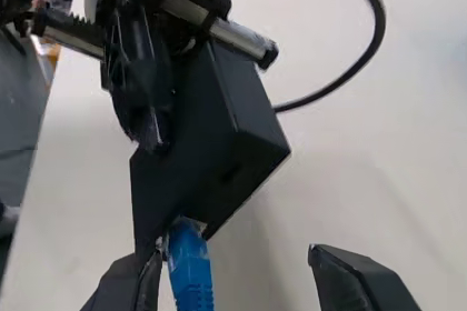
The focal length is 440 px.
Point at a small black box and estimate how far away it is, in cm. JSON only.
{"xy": [231, 143], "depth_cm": 11.5}
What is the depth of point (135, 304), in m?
0.07
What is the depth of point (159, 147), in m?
0.14
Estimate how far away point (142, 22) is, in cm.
14.9
